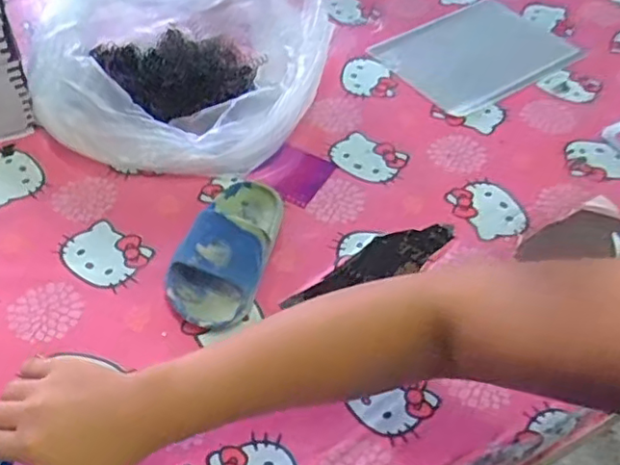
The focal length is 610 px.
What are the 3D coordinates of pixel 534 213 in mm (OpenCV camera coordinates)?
(239, -20, 706)

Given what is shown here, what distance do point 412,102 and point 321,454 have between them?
485 mm

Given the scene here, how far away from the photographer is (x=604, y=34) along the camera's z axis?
3.136ft

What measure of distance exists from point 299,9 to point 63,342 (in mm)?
501

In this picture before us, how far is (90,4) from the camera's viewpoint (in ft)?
2.327

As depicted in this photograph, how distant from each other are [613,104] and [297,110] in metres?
0.422

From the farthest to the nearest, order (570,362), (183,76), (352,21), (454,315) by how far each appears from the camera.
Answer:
(352,21), (183,76), (454,315), (570,362)

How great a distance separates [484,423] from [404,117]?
393 millimetres

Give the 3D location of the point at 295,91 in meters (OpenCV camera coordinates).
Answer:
(-0.019, -0.156, 0.695)

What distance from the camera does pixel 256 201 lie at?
25.08 inches

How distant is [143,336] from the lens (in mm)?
538

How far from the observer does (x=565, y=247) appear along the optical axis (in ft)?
2.245

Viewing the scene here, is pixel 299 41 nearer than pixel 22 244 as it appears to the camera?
No

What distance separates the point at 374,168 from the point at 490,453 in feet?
1.079

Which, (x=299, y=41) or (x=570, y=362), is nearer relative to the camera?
(x=570, y=362)

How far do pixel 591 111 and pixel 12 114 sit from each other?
0.704m

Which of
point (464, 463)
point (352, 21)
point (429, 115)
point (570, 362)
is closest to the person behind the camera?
point (570, 362)

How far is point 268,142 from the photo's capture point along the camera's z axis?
26.60 inches

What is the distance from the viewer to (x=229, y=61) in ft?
2.646

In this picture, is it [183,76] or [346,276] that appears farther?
[183,76]

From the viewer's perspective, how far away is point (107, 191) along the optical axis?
2.113 ft

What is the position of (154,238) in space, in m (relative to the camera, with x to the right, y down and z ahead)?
(-0.158, 0.006, 0.607)

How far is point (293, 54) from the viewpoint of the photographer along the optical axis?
729 millimetres
